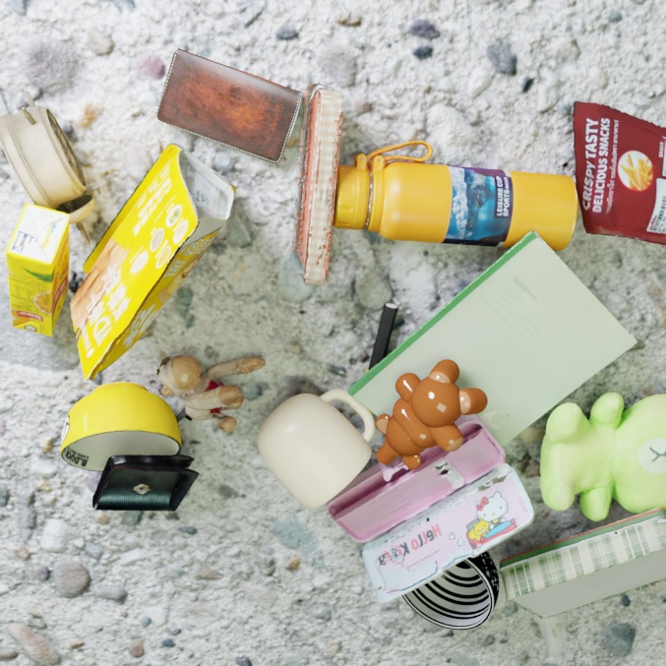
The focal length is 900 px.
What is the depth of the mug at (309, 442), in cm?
94.9
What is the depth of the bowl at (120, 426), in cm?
91.7
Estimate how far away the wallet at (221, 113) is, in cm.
85.0
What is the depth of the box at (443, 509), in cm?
98.0
